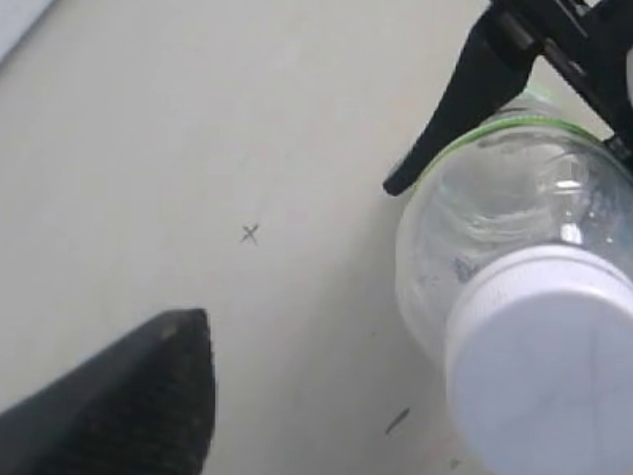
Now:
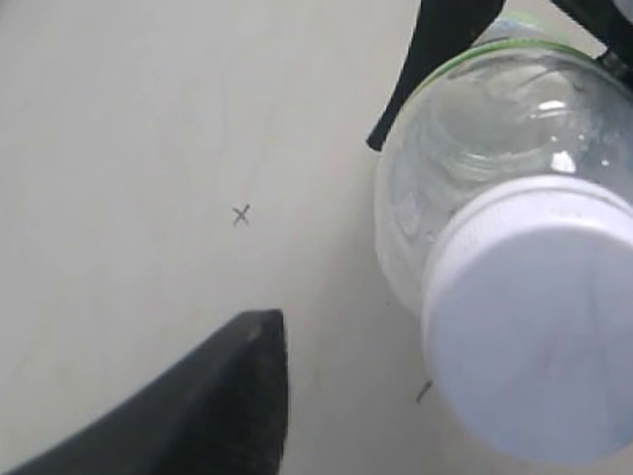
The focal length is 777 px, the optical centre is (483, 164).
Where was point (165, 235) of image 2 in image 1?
[177, 243]
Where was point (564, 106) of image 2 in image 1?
[578, 186]
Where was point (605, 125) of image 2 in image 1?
[611, 206]
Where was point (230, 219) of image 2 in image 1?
[238, 236]
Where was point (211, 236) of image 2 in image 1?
[219, 250]
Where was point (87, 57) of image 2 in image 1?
[132, 70]
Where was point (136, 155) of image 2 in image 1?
[162, 166]
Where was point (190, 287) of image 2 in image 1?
[193, 295]
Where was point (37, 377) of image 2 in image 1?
[37, 363]
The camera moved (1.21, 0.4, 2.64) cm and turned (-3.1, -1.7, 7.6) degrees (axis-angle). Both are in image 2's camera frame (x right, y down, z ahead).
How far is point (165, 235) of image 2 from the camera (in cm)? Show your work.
Match in image 1: (177, 243)
Lens distortion: small
Without the rotation = (177, 243) rotated by (3.1, 1.7, -7.6) degrees = (215, 238)
Disparity in x = 215 − 165 = 50 px
Pixels from centre = 215 − 483 = -268 px
Depth = (focal length × move right − pixels from centre × move ahead) ÷ disparity = (777 × 1.21 − (-268) × 2.64) ÷ 50 = (940.17 − (-707.52)) ÷ 50 = 1647.69 ÷ 50 = 33.0 cm
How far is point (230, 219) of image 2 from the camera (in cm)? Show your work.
Match in image 1: (238, 236)
Lens distortion: small
Without the rotation = (238, 236) rotated by (3.1, 1.7, -7.6) degrees = (273, 223)
Disparity in x = 273 − 230 = 43 px
Pixels from centre = 273 − 483 = -210 px
Depth = (focal length × move right − pixels from centre × move ahead) ÷ disparity = (777 × 1.21 − (-210) × 2.64) ÷ 43 = (940.17 − (-554.4)) ÷ 43 = 1494.57 ÷ 43 = 34.8 cm
